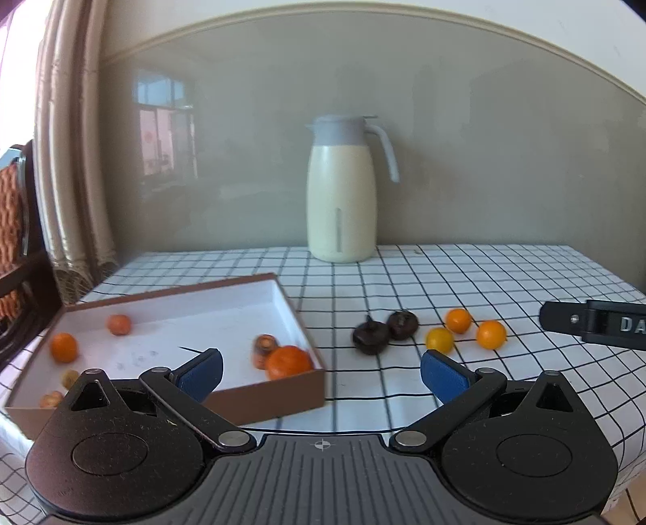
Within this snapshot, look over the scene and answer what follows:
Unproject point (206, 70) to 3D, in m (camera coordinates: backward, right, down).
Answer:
(-0.511, -0.256, -0.459)

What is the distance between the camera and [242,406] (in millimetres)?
220

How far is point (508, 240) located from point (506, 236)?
0.042ft

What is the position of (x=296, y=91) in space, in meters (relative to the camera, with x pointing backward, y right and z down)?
(-0.534, -0.054, -0.386)

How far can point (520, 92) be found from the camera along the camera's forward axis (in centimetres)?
49.6

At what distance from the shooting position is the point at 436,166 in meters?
0.585

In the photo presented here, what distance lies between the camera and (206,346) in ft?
1.068

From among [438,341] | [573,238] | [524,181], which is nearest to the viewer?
[438,341]

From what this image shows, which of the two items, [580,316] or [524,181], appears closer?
[580,316]

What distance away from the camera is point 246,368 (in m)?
0.293

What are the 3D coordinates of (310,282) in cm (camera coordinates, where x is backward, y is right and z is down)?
(-48.5, -2.1, 0.5)

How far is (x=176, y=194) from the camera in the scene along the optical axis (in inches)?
24.39

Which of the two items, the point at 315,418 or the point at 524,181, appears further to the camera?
the point at 524,181

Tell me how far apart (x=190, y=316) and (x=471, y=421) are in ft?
1.260

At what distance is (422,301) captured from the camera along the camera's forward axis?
0.417m

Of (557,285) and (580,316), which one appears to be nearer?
(580,316)

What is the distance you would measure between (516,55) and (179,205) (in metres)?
0.892

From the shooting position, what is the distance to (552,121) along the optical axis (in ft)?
1.679

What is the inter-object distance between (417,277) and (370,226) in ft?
0.425

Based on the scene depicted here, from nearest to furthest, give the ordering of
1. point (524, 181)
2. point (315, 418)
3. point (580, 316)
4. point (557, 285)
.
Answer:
point (580, 316) → point (315, 418) → point (557, 285) → point (524, 181)

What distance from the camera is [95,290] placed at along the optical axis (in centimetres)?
46.7

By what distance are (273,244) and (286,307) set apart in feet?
1.130

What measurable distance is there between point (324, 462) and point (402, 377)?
0.246m
